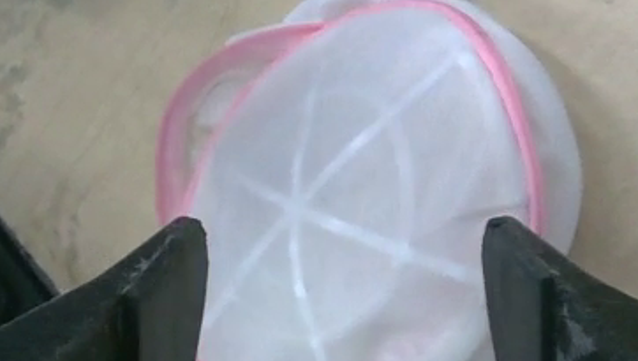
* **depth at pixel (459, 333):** 224 millimetres
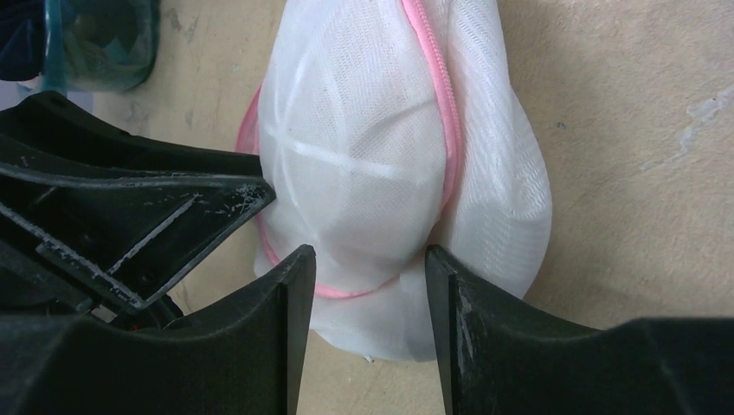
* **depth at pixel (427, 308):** 149 millimetres
